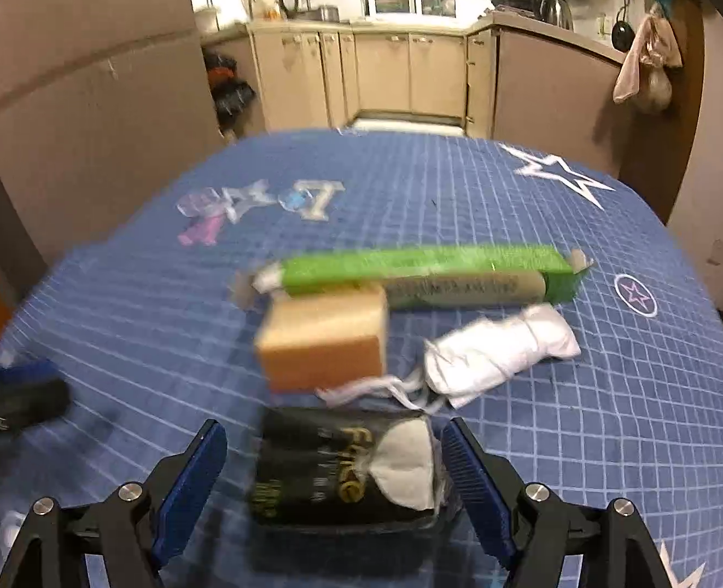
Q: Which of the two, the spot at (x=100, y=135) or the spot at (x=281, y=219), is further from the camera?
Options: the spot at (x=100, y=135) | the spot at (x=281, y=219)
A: the spot at (x=100, y=135)
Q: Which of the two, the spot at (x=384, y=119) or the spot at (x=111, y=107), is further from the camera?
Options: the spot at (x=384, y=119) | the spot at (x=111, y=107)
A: the spot at (x=384, y=119)
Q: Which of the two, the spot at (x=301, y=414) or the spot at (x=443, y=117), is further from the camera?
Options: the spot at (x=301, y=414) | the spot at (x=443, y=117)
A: the spot at (x=443, y=117)
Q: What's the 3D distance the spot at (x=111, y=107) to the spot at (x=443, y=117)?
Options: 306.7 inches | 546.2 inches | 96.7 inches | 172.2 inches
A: 96.7 inches
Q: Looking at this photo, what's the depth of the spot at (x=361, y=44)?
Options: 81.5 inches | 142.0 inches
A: 81.5 inches
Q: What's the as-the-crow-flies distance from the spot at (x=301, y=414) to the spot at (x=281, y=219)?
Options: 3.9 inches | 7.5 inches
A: 7.5 inches
